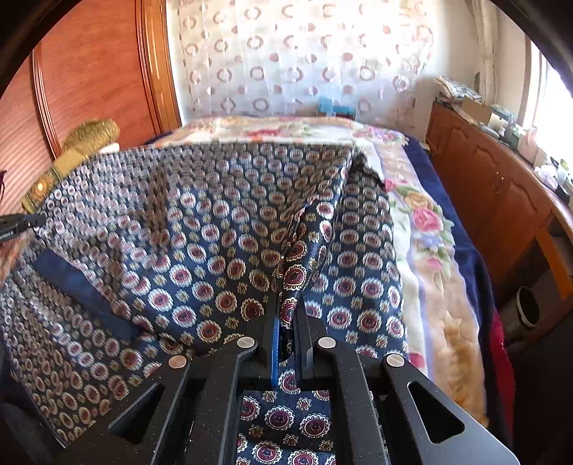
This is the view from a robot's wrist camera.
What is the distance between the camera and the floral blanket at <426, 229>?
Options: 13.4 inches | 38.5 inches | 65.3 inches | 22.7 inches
22.7 inches

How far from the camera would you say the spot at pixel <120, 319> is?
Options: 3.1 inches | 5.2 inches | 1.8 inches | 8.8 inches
5.2 inches

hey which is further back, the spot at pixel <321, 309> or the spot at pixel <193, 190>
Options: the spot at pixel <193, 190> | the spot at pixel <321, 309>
the spot at pixel <193, 190>

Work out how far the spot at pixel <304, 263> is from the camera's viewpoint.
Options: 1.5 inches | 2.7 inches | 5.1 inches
5.1 inches

